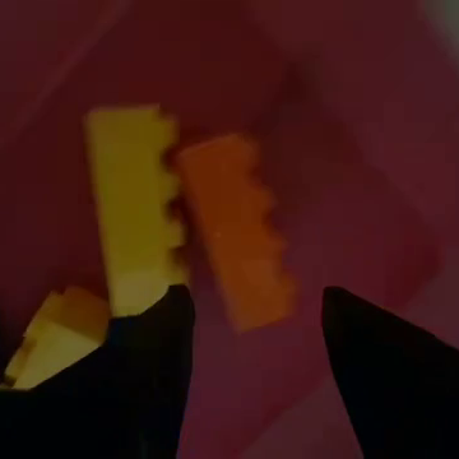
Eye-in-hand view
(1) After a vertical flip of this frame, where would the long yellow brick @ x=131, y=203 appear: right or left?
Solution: left
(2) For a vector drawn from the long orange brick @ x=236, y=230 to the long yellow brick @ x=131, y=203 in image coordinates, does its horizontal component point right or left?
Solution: left
